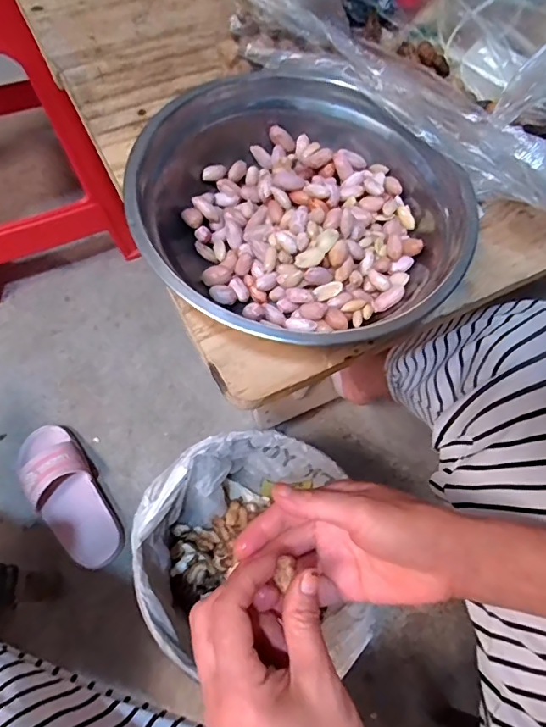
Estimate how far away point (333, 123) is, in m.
0.267
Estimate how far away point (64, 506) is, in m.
0.701
